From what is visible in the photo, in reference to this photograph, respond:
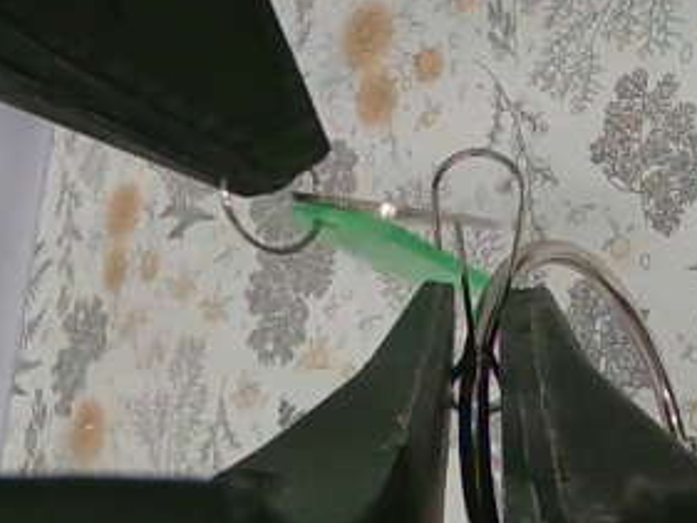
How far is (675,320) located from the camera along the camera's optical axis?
0.379 metres

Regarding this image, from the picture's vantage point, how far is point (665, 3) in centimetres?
40.0

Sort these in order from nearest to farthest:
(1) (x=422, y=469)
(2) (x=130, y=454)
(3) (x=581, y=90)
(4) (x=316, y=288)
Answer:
(1) (x=422, y=469) < (3) (x=581, y=90) < (4) (x=316, y=288) < (2) (x=130, y=454)

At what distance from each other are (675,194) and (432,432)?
0.327 m

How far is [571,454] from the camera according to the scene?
80 mm

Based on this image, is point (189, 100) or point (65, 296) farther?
point (65, 296)

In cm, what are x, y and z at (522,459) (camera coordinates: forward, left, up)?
(8.3, -1.5, -1.7)

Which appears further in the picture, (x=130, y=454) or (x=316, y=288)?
(x=130, y=454)

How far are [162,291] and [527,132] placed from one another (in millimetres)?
287

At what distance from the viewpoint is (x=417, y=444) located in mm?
87

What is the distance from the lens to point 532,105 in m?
0.447

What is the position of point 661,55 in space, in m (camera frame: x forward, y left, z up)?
(0.399, -0.135, 0.089)

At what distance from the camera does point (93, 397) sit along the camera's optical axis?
0.675m

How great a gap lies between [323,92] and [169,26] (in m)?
0.433

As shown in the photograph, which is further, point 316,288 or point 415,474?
point 316,288

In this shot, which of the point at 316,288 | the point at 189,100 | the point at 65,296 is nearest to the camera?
the point at 189,100

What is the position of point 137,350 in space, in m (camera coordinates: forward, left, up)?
(0.648, 0.131, -0.055)

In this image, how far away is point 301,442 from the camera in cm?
8.7

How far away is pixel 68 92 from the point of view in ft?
0.409

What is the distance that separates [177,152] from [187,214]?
502 mm

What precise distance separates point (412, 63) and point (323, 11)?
88mm

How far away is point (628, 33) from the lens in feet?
1.352

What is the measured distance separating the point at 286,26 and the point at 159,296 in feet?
0.621
